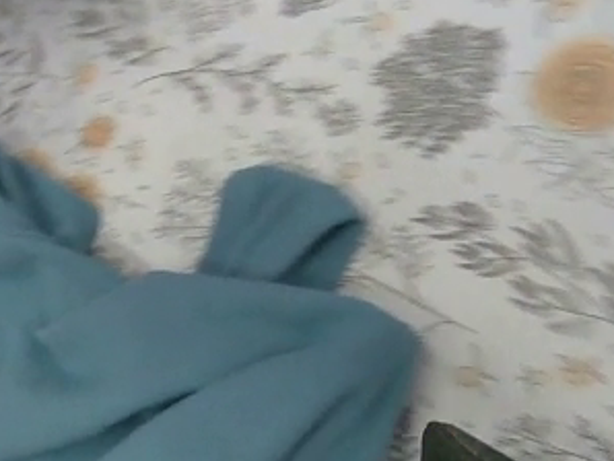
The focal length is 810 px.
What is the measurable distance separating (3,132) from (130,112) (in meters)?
0.09

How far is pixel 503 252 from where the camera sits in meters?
0.35

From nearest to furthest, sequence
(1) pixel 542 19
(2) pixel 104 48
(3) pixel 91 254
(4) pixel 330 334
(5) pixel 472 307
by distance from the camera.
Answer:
(4) pixel 330 334, (5) pixel 472 307, (1) pixel 542 19, (3) pixel 91 254, (2) pixel 104 48

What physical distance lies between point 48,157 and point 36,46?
2.84 inches

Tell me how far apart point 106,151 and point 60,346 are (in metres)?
0.12

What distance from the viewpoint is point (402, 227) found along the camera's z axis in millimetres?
365

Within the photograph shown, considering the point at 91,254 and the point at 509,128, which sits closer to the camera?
the point at 509,128

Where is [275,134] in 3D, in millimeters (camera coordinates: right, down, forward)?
(-16, -45, 400)

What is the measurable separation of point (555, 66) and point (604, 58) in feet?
0.06

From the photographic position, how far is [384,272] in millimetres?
362

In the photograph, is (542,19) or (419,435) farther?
(542,19)

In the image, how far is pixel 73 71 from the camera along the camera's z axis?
45.5 centimetres

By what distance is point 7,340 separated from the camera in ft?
1.34

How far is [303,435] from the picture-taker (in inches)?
11.39

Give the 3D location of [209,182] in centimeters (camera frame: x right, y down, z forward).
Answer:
(-4.9, -2.4, 40.5)

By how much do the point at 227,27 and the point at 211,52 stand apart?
0.048 ft

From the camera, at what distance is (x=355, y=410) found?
0.30 m

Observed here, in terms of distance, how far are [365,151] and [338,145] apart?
0.045 ft

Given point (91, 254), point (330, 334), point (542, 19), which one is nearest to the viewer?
point (330, 334)

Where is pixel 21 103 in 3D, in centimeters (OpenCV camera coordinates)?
(-16.5, -7.4, 46.3)

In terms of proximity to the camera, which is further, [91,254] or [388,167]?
[91,254]

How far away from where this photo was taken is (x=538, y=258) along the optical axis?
0.34 m

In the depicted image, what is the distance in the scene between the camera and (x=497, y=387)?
332 mm
